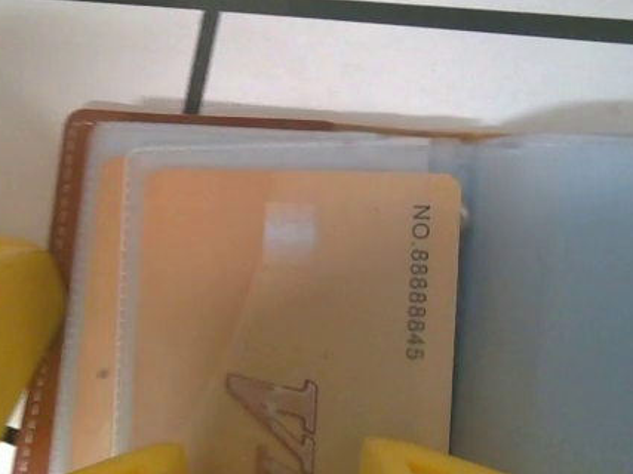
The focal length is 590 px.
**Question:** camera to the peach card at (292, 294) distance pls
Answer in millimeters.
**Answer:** 96

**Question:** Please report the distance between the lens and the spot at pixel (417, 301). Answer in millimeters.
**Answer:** 94

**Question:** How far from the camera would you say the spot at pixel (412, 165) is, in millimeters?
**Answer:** 100

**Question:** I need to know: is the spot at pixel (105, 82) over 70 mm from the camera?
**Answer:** Yes.

